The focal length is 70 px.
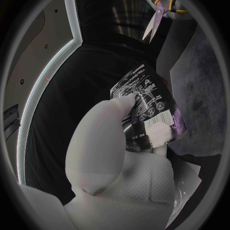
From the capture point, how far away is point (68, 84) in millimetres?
782

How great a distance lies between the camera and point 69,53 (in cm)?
92.0

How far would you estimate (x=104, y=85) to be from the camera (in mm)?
763

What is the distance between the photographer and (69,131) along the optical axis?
61.9 centimetres

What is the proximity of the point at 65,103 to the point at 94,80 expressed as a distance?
0.458 metres

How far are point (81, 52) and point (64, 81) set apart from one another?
0.635m

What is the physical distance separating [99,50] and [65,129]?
1200 mm

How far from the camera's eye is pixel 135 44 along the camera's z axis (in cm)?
85.8

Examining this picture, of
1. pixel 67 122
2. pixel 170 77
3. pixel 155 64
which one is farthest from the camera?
pixel 155 64

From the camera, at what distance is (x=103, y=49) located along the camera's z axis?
39.05 inches

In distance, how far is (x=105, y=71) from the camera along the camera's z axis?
2.704 feet

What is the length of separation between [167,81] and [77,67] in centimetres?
120.9

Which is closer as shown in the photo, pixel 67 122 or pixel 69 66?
pixel 67 122

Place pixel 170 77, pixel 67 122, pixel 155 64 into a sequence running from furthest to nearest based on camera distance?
pixel 155 64 → pixel 67 122 → pixel 170 77

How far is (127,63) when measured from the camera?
2.855 ft

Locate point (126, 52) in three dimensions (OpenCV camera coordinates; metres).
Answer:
(0.190, -0.859, 0.909)

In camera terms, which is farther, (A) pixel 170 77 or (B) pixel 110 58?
(B) pixel 110 58

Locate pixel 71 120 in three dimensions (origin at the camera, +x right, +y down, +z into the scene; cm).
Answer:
(-50.3, 5.2, 64.8)

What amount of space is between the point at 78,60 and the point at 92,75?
520mm

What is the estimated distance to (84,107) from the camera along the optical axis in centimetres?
69.1

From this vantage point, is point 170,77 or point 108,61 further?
point 108,61

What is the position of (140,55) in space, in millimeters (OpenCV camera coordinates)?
(425, -825, 873)

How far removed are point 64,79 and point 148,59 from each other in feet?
4.643
